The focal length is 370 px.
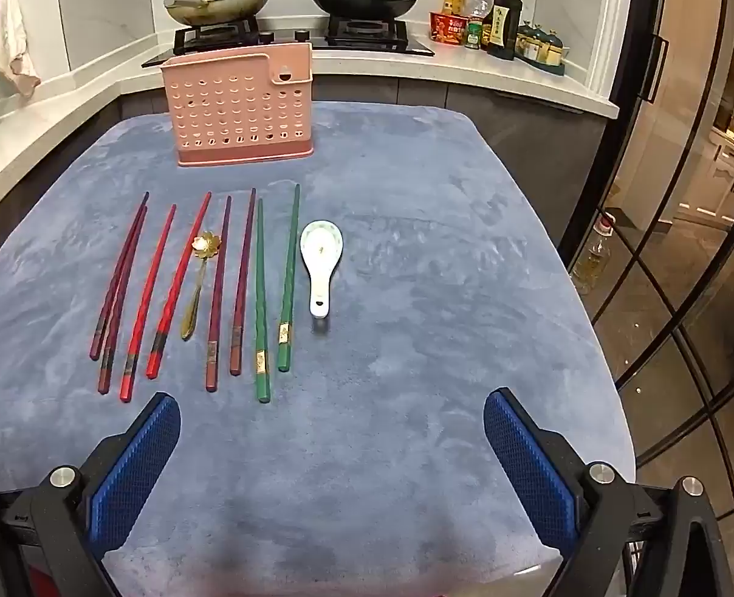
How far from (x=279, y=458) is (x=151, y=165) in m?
0.45

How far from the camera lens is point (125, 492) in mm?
67

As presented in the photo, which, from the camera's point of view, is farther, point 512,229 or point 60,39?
point 60,39

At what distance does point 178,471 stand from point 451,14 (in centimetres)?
144.0

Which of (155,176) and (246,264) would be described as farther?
(155,176)

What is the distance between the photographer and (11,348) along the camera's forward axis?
0.23 meters

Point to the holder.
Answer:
[240, 107]

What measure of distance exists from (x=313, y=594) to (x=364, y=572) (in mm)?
32

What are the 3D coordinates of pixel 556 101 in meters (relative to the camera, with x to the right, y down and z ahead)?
(0.505, -0.503, 0.792)

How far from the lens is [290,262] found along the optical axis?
0.33 metres

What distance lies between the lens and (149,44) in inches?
37.04

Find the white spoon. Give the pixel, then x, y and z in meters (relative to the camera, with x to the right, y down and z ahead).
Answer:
[321,262], at (-0.039, -0.031, 0.323)

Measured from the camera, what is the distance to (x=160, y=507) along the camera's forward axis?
18.1cm

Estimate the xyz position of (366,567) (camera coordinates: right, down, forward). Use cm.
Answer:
(0.3, 15.2, 17.3)

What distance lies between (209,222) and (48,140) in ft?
1.49

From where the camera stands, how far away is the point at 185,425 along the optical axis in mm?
221

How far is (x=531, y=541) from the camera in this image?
18.4 cm

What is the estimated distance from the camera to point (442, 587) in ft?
0.54
